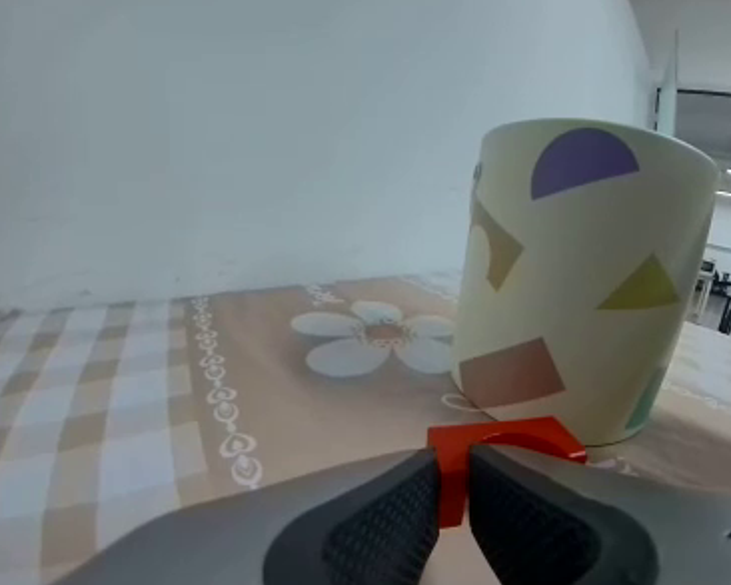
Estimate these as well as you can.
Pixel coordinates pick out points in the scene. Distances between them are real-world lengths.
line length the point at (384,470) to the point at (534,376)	11.1 centimetres
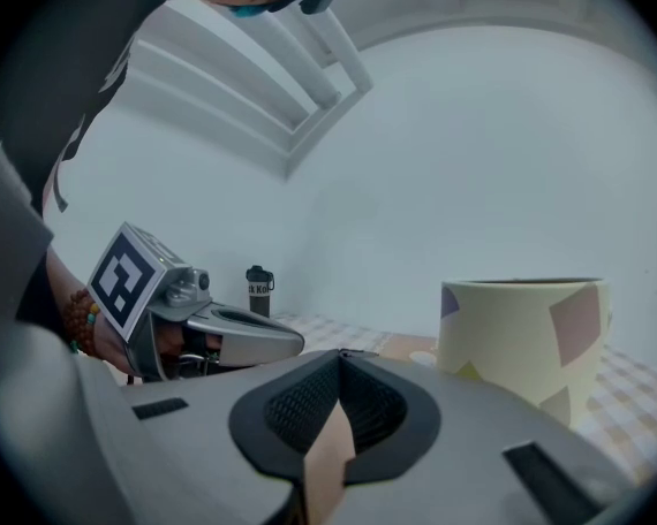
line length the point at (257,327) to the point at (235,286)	63.3 centimetres
